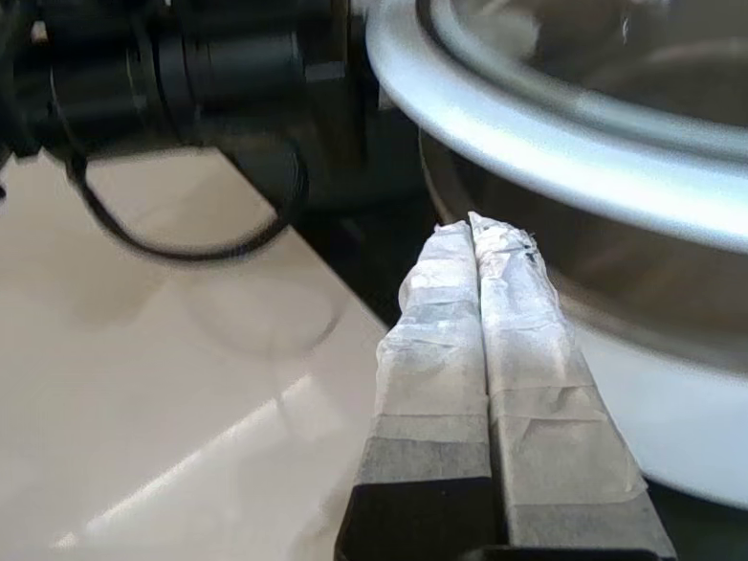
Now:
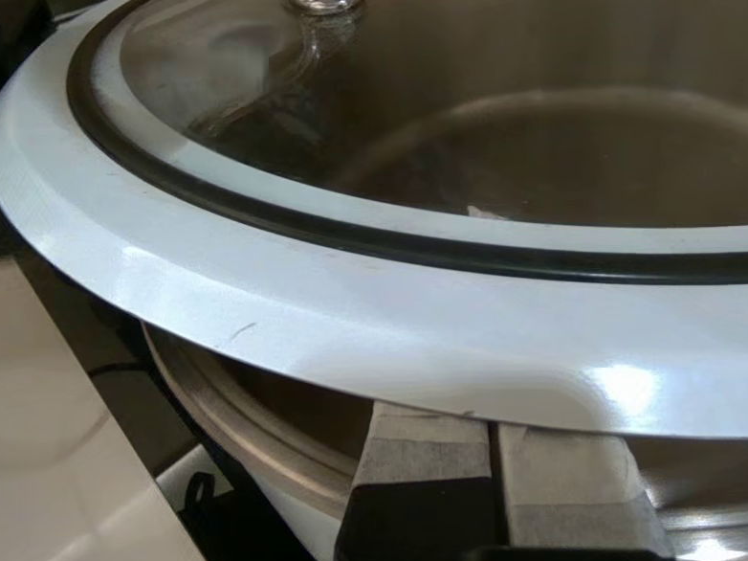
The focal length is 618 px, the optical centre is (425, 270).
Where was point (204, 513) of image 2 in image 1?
hidden
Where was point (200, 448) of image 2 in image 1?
hidden
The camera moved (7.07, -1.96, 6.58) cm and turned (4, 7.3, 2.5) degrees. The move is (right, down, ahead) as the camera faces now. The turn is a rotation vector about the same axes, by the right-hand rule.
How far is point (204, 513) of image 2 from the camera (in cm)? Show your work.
Same point in image 1: hidden, so can't triangulate
Depth by eye ~ 26.0 cm
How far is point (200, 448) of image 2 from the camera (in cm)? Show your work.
Same point in image 1: hidden, so can't triangulate
Depth by eye ~ 28.4 cm
